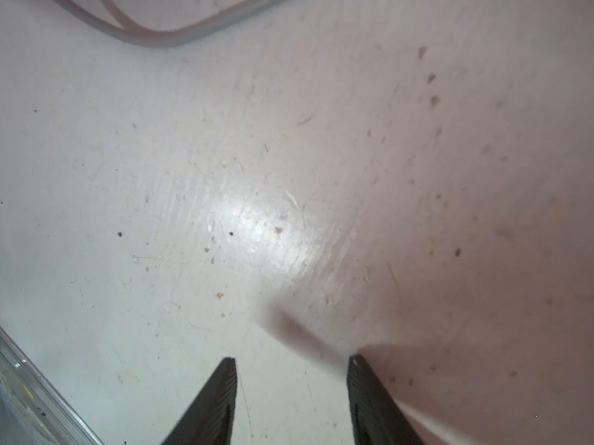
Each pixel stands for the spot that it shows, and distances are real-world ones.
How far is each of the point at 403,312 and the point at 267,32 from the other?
0.304 feet

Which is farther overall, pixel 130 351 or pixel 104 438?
pixel 104 438

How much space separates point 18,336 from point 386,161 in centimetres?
36.1

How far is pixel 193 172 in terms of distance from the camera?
0.104m

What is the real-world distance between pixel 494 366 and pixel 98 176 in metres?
0.179

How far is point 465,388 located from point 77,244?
205 millimetres

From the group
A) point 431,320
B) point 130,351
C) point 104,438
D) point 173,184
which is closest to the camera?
point 431,320

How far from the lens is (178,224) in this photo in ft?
0.379

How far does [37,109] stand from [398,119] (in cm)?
18.3

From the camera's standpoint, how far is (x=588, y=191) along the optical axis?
0.059m

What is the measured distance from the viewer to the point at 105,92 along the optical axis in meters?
0.113

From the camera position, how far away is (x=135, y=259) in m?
0.135

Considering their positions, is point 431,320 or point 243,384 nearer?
point 431,320

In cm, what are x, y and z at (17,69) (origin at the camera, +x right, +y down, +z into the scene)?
(-14.9, -7.7, 13.5)

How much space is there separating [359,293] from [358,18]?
0.250 feet

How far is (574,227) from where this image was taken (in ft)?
0.203

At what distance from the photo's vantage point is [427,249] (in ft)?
0.250

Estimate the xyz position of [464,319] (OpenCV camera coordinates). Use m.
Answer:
(0.049, 0.027, 0.077)

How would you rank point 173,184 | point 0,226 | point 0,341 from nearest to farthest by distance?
point 173,184 → point 0,226 → point 0,341

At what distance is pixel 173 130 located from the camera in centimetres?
10.3

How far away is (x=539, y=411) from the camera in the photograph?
75mm

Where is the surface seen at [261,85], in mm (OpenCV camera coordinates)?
(-12, -42, 84)
